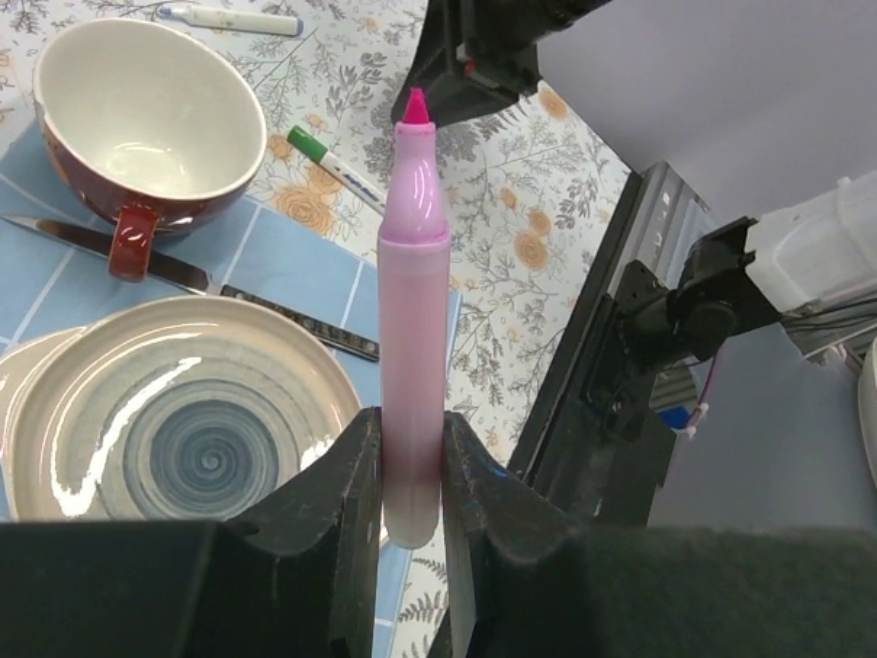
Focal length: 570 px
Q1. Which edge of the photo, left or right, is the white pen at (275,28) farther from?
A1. right

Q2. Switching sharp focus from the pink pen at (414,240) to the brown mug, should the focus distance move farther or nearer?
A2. farther

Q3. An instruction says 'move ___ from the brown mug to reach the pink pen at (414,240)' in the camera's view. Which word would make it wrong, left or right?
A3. left

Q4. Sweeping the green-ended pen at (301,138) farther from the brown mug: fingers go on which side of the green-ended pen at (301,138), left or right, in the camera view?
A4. left

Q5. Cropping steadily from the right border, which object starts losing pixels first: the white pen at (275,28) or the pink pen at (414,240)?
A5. the pink pen

